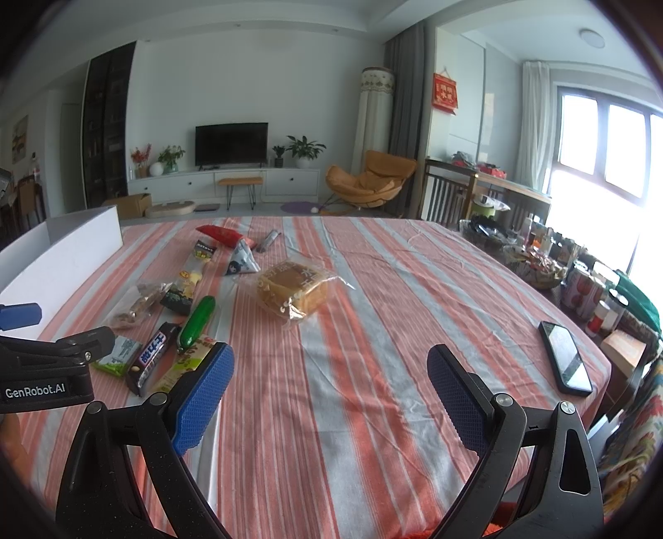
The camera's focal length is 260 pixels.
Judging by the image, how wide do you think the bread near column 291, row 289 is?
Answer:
About 87 mm.
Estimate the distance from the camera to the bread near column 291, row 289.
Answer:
About 286 mm.
